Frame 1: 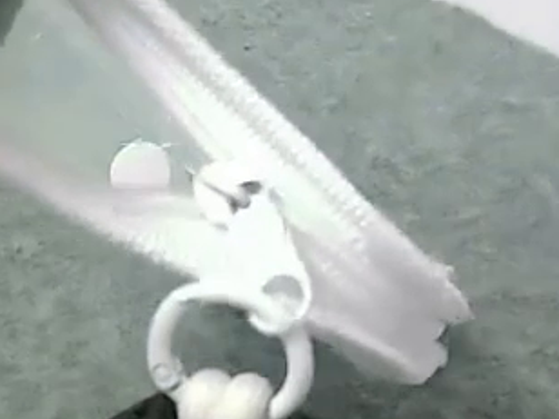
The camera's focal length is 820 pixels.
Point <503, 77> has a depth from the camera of 41.1 cm.
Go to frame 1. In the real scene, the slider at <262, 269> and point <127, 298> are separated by 16.9 cm, point to point.
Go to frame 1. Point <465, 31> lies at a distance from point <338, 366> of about 23.3 cm.
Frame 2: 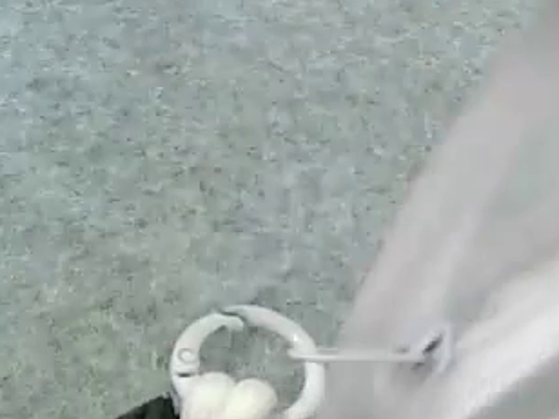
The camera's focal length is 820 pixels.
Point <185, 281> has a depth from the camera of 28.4 cm.
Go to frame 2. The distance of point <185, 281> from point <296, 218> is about 5.1 cm.
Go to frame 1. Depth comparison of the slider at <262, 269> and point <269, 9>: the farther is point <269, 9>.
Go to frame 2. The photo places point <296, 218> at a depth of 30.8 cm.
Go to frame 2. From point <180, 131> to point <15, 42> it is 8.6 cm.
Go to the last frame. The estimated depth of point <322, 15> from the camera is 39.6 cm.
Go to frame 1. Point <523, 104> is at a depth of 39.5 cm.
